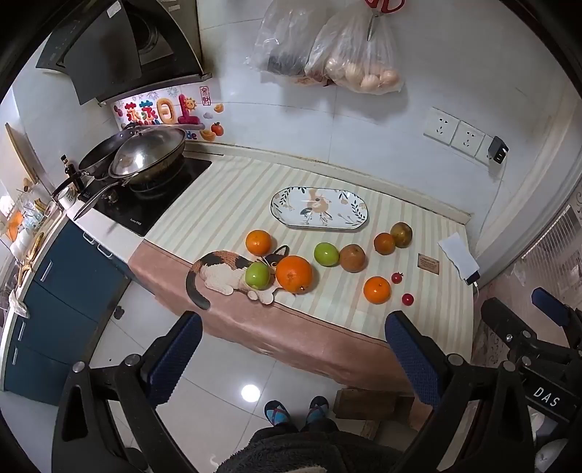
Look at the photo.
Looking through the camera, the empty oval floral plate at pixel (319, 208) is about 63.8 cm away.
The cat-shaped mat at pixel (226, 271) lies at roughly 52.5 cm from the camera.
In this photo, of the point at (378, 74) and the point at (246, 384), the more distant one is the point at (246, 384).
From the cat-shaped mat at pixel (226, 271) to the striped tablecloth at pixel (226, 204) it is 23.8 cm.
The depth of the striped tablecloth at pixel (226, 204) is 66.0 cm.
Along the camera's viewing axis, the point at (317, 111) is 57.3 cm out.
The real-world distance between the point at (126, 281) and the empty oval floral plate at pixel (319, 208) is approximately 150.0 cm.
